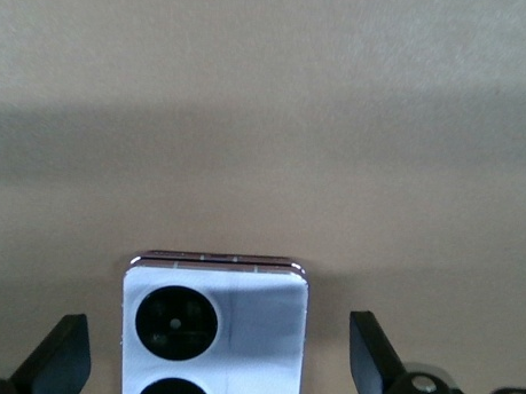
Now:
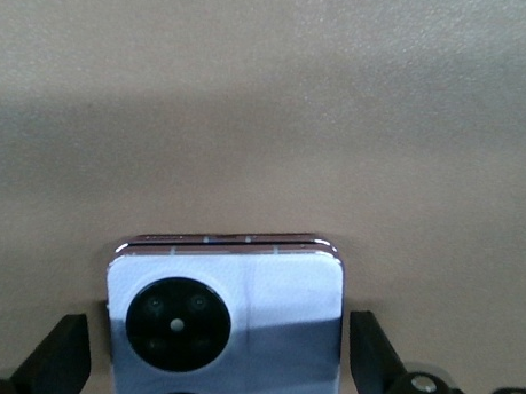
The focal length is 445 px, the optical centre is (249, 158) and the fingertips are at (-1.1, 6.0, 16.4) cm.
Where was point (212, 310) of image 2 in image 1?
[203, 313]
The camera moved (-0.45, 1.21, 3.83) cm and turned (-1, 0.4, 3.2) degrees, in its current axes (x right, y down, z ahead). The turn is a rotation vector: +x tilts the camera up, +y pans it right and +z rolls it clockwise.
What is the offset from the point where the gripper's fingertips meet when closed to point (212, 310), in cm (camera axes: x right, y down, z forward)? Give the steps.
Same point in image 1: (203, 313)
Lens distortion: small
Corrected for the turn = (203, 313) rotated by (1, -0.4, -3.2) degrees = (209, 307)
Parallax in x = 209 - 212 = -3 px, too small to triangulate
Depth ≈ 13.4 cm
Right of the camera = (x - centre x) * depth / focal length = (212 - 249) * 13.4 / 445 = -1.1 cm
Down from the camera = (y - centre y) * depth / focal length = (310 - 158) * 13.4 / 445 = 4.6 cm
Offset = (right, down, depth) - fingertips = (-1.1, 4.6, 13.4) - (-1.1, 6.0, 16.4) = (0.0, -1.4, -3.0) cm
Between the fingers? maybe
